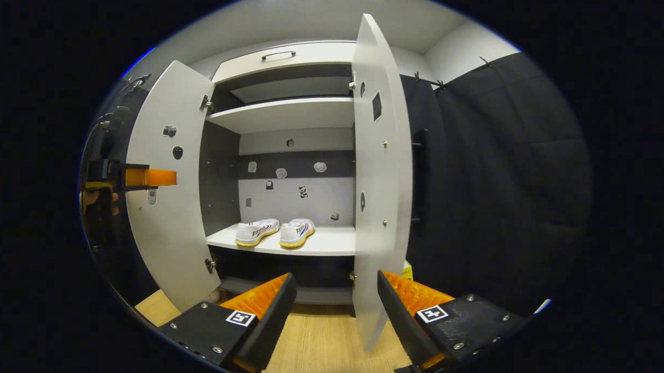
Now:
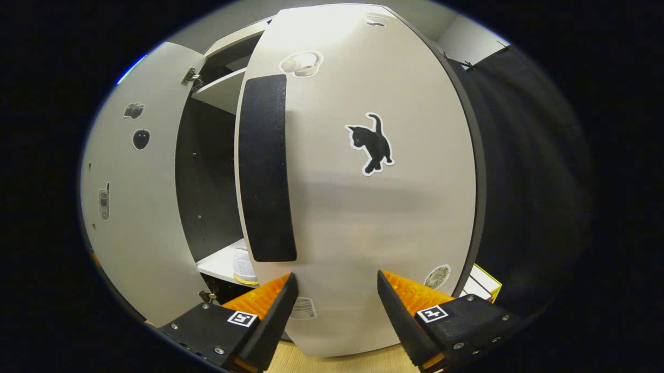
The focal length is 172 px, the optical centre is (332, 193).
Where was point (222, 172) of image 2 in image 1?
[226, 174]
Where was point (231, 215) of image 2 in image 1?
[231, 205]
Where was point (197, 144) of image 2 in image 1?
[210, 152]
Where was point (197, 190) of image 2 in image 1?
[209, 188]
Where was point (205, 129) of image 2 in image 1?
[216, 140]
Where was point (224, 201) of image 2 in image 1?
[227, 198]
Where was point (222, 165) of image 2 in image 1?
[226, 169]
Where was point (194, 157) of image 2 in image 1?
[208, 162]
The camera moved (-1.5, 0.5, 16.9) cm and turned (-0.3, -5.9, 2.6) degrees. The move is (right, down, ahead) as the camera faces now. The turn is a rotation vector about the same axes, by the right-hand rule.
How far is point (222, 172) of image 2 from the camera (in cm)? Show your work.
Same point in image 1: (226, 174)
Lens distortion: too large to triangulate
Depth ~ 45.6 cm
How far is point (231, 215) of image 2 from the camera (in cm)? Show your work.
Same point in image 1: (231, 205)
Lens distortion: too large to triangulate
Depth ~ 48.9 cm
